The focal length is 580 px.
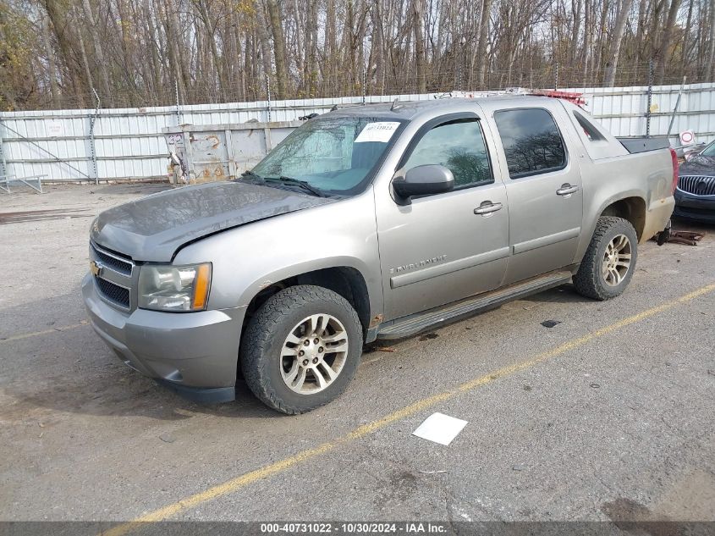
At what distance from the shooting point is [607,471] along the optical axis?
291cm

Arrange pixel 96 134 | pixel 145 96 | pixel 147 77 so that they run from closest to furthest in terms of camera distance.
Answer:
1. pixel 96 134
2. pixel 145 96
3. pixel 147 77

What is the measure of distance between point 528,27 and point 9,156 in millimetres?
23297

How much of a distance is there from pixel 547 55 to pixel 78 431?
32818 millimetres

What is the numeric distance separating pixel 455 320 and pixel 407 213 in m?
0.97

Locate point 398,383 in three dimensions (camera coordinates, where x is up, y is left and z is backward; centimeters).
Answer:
(-79, -29, -396)

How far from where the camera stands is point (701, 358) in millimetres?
4152

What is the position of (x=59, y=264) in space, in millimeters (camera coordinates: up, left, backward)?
(45, 3947, -7625)

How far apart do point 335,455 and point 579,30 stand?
1301 inches

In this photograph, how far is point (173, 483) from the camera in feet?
9.59

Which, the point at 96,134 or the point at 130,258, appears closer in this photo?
the point at 130,258

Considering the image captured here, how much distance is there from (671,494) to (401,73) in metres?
26.8

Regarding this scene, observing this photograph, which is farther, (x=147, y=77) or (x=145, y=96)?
(x=147, y=77)

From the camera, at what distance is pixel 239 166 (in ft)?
47.6

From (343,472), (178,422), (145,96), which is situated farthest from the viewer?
(145,96)

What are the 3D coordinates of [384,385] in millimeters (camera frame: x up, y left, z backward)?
(-804, -185, -3934)

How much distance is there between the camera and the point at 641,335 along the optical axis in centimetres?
462

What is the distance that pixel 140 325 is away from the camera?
3.12m

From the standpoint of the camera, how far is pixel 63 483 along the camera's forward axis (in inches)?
116

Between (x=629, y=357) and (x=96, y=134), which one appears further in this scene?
(x=96, y=134)

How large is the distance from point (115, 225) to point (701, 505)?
3.47 meters

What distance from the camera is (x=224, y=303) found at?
310 cm

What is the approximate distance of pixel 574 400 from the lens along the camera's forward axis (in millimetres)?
3617
